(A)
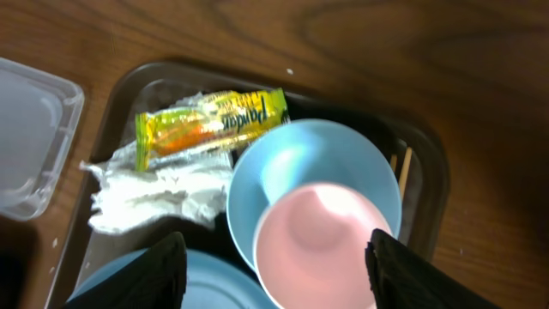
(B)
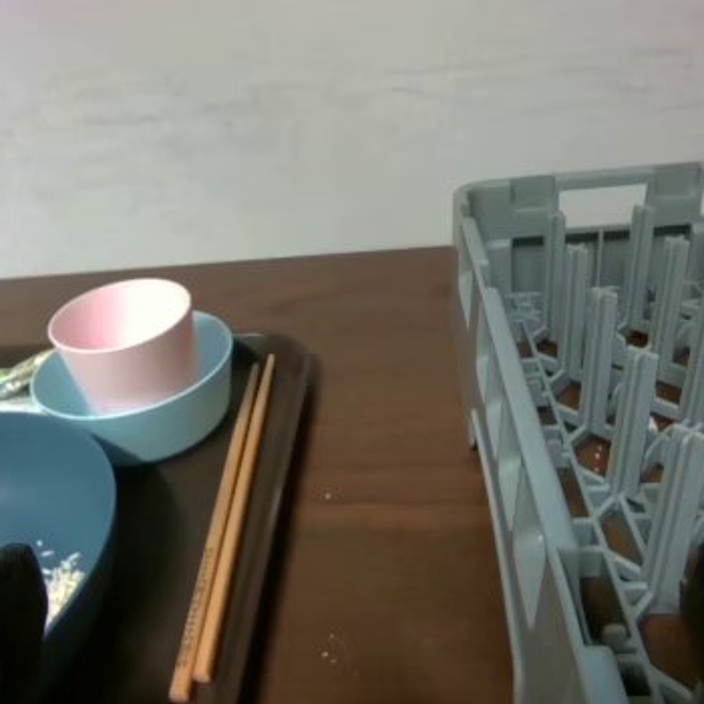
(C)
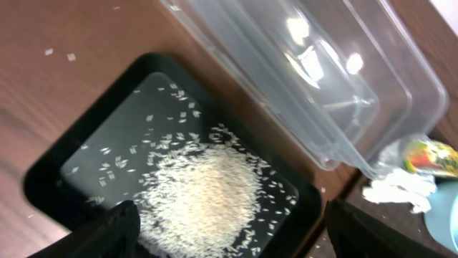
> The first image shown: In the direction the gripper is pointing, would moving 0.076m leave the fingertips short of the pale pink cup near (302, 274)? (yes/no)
No.
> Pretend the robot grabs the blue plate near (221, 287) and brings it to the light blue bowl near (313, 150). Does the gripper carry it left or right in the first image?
Right.
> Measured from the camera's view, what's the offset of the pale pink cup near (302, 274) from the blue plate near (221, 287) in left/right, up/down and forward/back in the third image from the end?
Right 0.061m, up 0.042m and back 0.069m.
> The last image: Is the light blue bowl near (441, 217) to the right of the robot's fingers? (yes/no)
Yes.
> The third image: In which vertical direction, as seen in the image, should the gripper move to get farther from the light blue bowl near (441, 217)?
Up.
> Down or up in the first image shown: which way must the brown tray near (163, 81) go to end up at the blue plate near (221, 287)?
Down.
